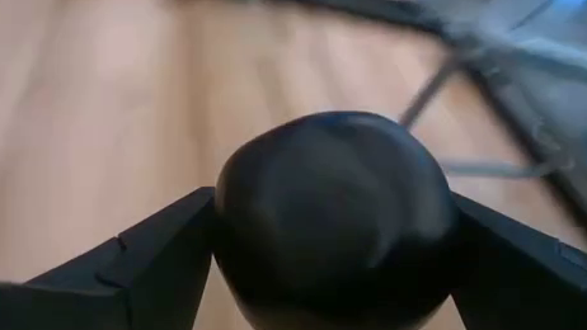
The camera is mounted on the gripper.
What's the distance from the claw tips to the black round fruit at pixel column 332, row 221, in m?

Approx. 0.031 m

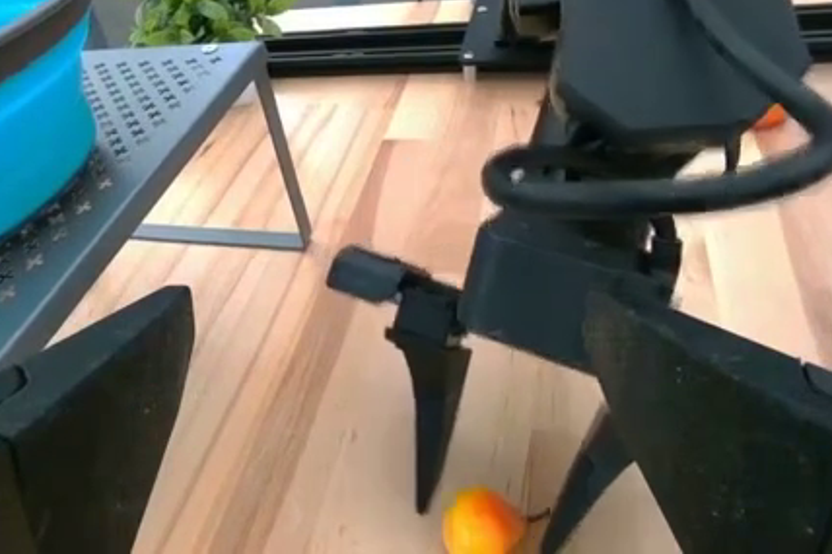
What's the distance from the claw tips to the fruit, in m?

Approx. 0.188 m

